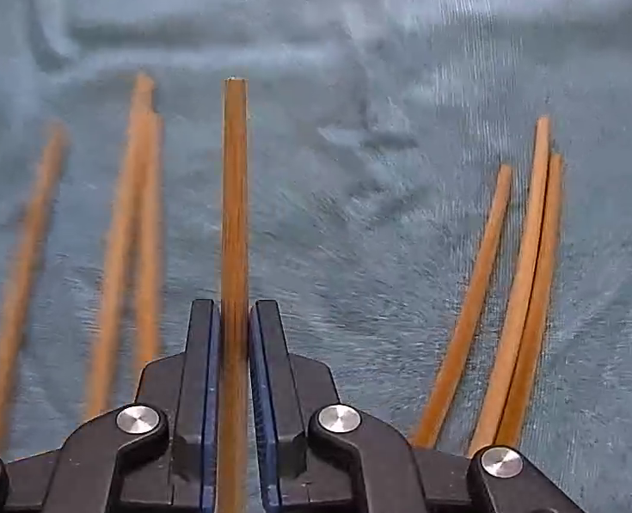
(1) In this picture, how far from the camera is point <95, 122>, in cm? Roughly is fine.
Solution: About 21 cm.
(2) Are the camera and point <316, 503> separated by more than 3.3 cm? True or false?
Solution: true
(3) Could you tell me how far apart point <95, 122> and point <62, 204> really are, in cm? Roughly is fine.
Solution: The distance is about 4 cm.
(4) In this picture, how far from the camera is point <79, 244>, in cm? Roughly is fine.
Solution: Roughly 20 cm.
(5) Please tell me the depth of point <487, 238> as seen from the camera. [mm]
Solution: 179 mm.
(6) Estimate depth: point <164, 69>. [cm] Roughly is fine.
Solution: Estimated at 22 cm.
